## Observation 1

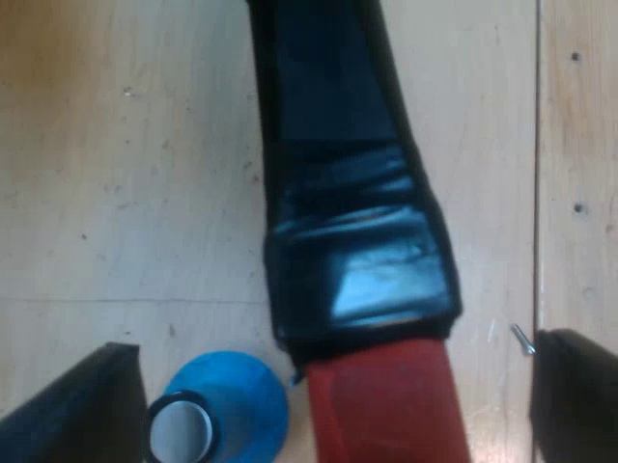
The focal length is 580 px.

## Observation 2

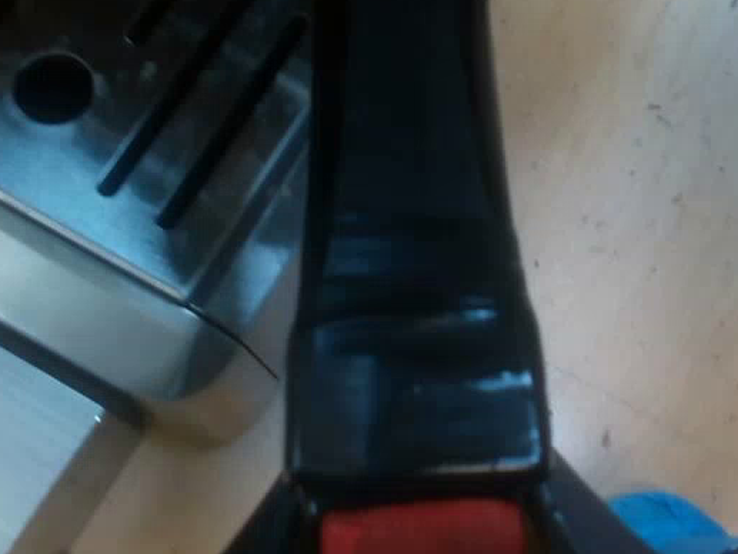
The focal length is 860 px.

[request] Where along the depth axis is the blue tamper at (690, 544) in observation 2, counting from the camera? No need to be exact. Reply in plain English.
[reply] Looks like 0.20 m.
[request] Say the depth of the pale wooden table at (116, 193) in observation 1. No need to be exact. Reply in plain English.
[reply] 0.25 m.
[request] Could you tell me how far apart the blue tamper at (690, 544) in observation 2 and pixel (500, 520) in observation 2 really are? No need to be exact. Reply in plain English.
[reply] Somewhere around 0.13 m.
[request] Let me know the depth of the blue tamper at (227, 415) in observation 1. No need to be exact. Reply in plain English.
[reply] About 0.18 m from the camera.
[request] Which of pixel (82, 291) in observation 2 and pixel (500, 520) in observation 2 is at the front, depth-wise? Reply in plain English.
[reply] Pixel (500, 520) in observation 2 is closer to the camera.
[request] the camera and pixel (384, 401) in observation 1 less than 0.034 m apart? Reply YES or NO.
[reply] NO
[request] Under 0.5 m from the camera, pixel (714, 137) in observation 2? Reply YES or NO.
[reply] YES
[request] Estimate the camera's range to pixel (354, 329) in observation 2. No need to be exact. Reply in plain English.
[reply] Maybe 0.09 m.
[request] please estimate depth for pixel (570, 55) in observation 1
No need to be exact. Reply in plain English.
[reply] Around 0.26 m.
